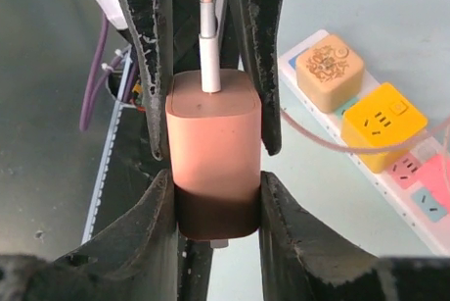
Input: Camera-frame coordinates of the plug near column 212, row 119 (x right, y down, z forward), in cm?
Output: -0.3, -0.3, 11.3
